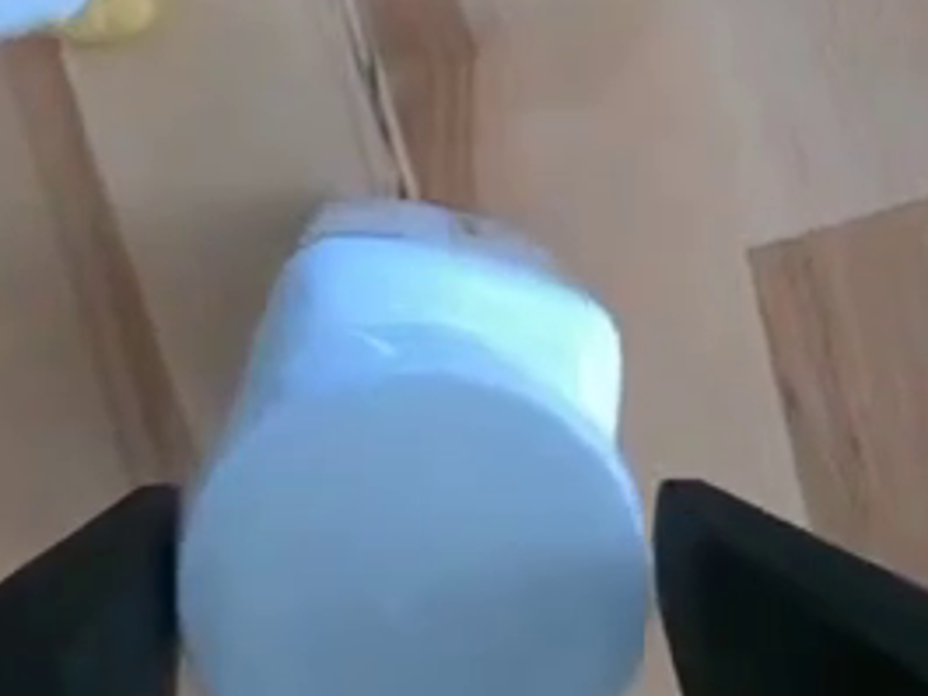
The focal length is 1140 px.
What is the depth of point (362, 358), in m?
0.092
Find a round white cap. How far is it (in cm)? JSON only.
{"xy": [414, 571], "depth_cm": 9.0}
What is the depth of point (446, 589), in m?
0.090
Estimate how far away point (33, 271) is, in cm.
17.2
